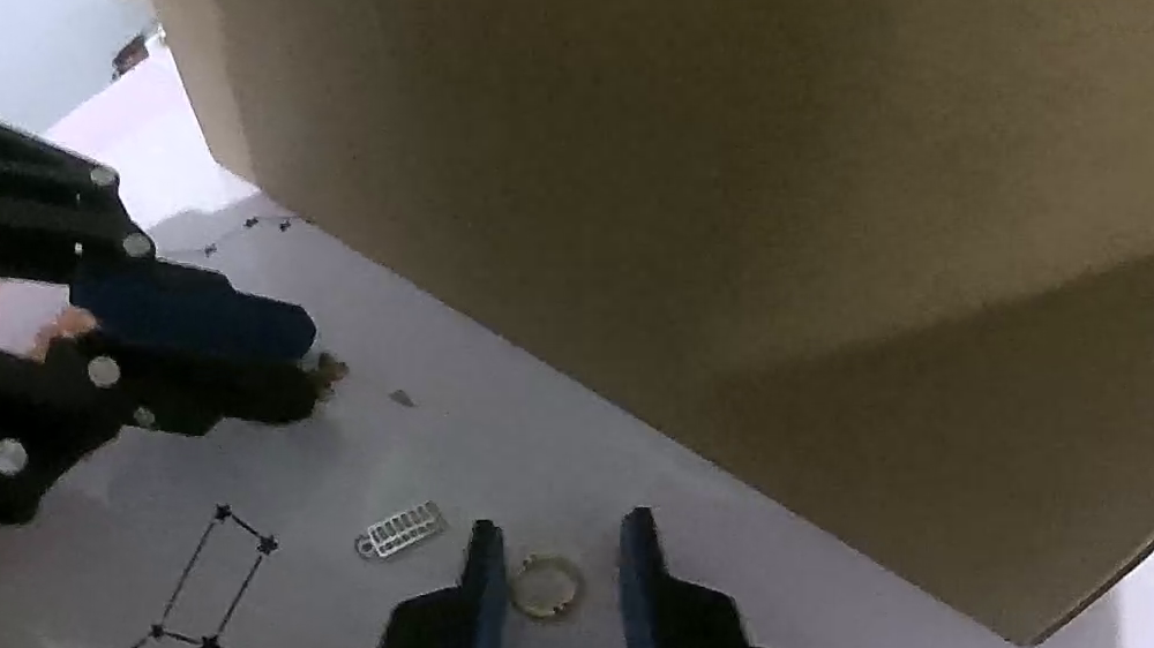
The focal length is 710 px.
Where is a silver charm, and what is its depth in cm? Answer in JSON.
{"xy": [404, 529], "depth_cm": 13.7}
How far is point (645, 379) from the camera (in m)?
0.14
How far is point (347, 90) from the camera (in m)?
0.14
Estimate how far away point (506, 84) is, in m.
0.10
